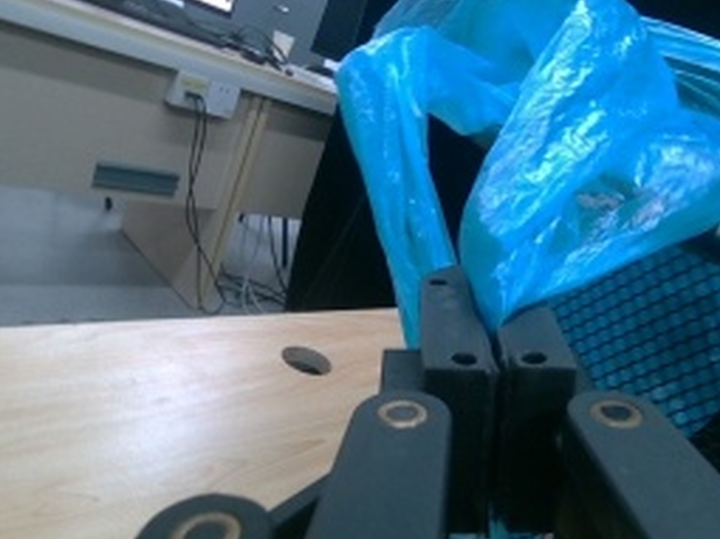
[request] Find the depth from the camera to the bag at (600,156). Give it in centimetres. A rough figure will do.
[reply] approximately 11 centimetres
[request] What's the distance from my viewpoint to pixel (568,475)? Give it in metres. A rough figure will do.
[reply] approximately 0.08 metres
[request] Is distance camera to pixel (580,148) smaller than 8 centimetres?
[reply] nope
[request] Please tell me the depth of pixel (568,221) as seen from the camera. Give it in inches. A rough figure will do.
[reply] approximately 4 inches
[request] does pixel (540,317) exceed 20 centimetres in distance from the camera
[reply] nope
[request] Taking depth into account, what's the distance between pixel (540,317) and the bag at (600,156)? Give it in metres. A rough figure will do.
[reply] approximately 0.04 metres
